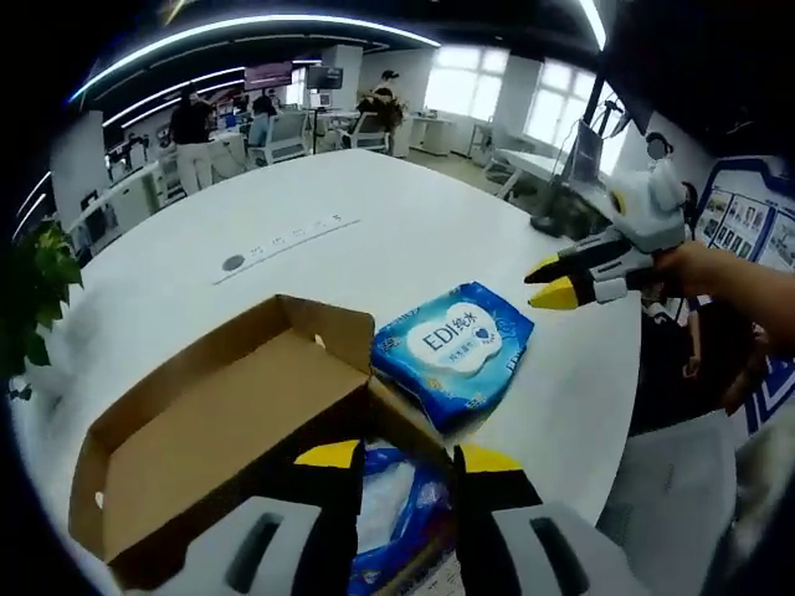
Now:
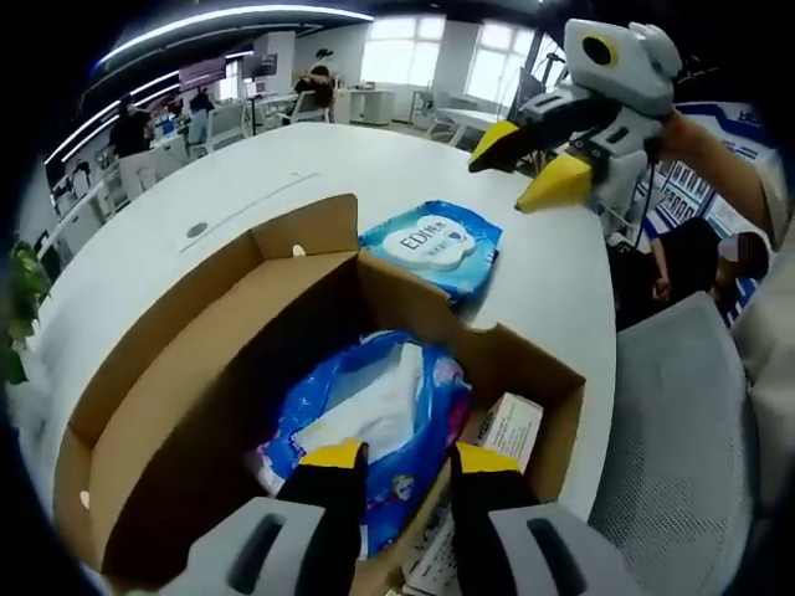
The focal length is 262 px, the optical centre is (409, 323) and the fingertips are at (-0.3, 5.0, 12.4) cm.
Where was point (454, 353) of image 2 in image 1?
[444, 476]
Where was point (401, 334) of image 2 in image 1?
[400, 454]
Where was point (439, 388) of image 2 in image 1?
[420, 508]
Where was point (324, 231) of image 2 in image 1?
[343, 340]
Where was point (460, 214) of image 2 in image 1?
[493, 302]
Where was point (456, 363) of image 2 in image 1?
[444, 486]
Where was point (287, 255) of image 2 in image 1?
[310, 335]
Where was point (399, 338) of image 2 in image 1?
[397, 457]
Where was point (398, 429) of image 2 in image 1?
[377, 536]
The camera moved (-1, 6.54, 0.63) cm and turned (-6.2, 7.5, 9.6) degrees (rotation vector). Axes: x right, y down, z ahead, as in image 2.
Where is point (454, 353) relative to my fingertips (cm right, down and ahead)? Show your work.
Same point in image 1: (444, 476)
Lens distortion: too large to triangulate
Estimated depth ≈ 15.8 cm
Right of the camera = (x - centre x) × depth / focal length = (454 - 409) × 15.8 / 262 = 2.7 cm
Down from the camera = (y - centre y) × depth / focal length = (353 - 323) × 15.8 / 262 = 1.8 cm
Offset = (right, down, depth) - fingertips = (2.7, 1.8, 15.8) - (-0.3, 5.0, 12.4) = (3.0, -3.2, 3.4) cm
Between the fingers? no
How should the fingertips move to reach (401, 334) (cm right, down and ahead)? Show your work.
Same point in image 1: (400, 454)
Lens distortion: too large to triangulate
Estimated depth ≈ 16.2 cm
Right of the camera = (x - centre x) × depth / focal length = (401 - 409) × 16.2 / 262 = -0.5 cm
Down from the camera = (y - centre y) × depth / focal length = (334 - 323) × 16.2 / 262 = 0.7 cm
Offset = (right, down, depth) - fingertips = (-0.5, 0.7, 16.2) - (-0.3, 5.0, 12.4) = (-0.2, -4.3, 3.8) cm
Between the fingers? no
